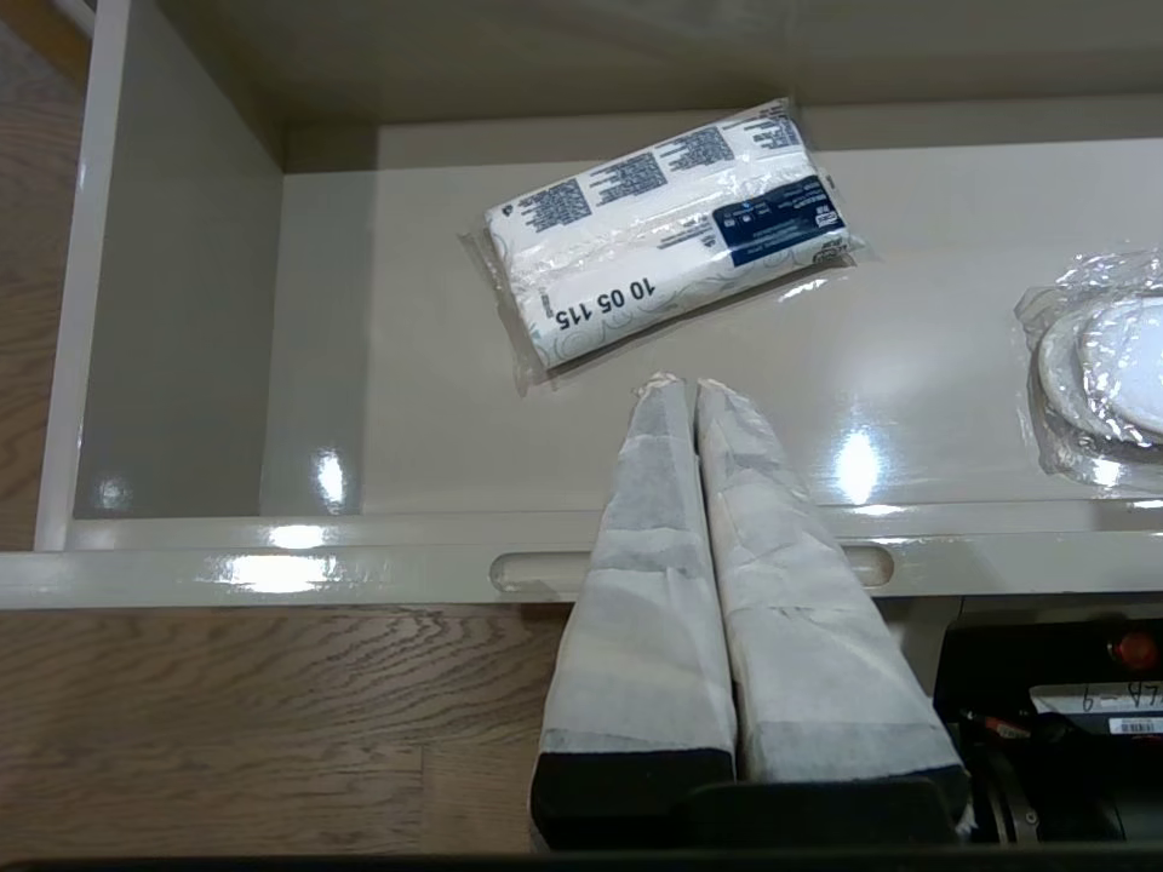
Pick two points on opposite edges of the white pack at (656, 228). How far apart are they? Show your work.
Real size ≈ 10.0 cm
Endpoints: (627, 153), (689, 314)
Apparent size = √((689 - 627)² + (314 - 153)²) = 173 px
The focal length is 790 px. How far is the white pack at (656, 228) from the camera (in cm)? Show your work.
Distance = focal length × real size / apparent size = 790 × 10.0 / 173 = 45.7 cm
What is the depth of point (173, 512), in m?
0.384
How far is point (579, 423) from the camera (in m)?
0.458
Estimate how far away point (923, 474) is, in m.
0.445
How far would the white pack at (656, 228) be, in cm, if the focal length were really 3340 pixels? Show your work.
Distance = focal length × real size / apparent size = 3340 × 10.0 / 173 = 193.1 cm
